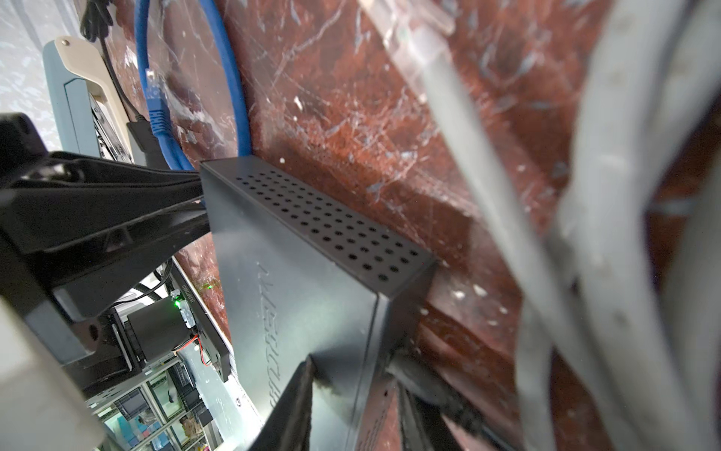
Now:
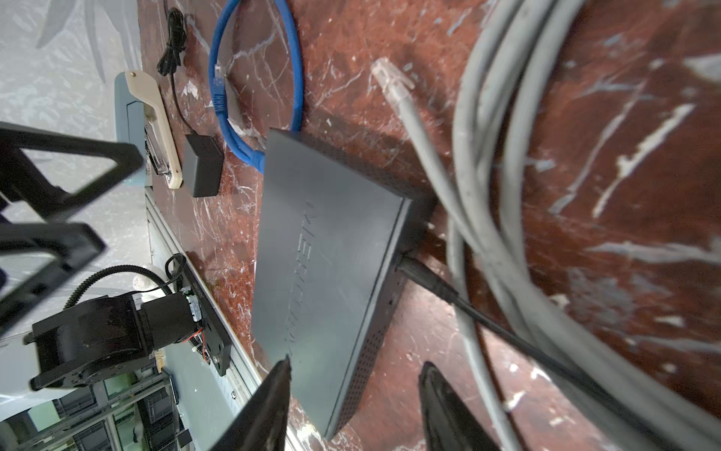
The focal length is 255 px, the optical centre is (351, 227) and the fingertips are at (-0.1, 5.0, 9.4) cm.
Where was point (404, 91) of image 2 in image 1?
[433, 42]
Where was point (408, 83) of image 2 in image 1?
[440, 21]
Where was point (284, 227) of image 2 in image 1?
[243, 279]
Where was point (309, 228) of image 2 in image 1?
[269, 296]
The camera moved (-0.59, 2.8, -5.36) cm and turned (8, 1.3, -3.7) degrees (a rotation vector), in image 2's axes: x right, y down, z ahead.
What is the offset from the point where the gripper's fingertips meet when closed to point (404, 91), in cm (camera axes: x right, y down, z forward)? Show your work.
In image 1: (433, 42)
Lens distortion: small
Without the rotation = (433, 42) rotated by (-8, -1.3, 3.7) degrees = (430, 97)
Shift in x = 430 - 404 = 26 px
Pixels from centre = 430 - 351 = 79 px
Depth = (focal length * move right - pixels from centre * move ahead) / shift = (255 * (-0.59) - 79 * (-5.36)) / 26 = (-150.45 - (-423.44)) / 26 = 272.99 / 26 = 10.5 cm
Right of the camera ≈ 2.2 cm
Down from the camera ≈ -5.2 cm
Offset = (right, down, depth) - fingertips = (2.2, -5.2, 10.5) - (-0.1, 5.0, 9.4) = (2.3, -10.2, 1.1) cm
Between the fingers? no
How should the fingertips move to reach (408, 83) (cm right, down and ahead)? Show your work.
In image 1: (440, 21)
Lens distortion: small
Without the rotation = (440, 21) rotated by (-8, -1.3, 3.7) degrees = (436, 81)
Shift in x = 436 - 408 = 28 px
Pixels from centre = 436 - 351 = 85 px
Depth = (focal length * move right - pixels from centre * move ahead) / shift = (255 * (-0.59) - 85 * (-5.36)) / 28 = (-150.45 - (-455.6)) / 28 = 305.15 / 28 = 10.9 cm
Right of the camera ≈ 2.5 cm
Down from the camera ≈ -5.8 cm
Offset = (right, down, depth) - fingertips = (2.5, -5.8, 10.9) - (-0.1, 5.0, 9.4) = (2.6, -10.8, 1.5) cm
Between the fingers? no
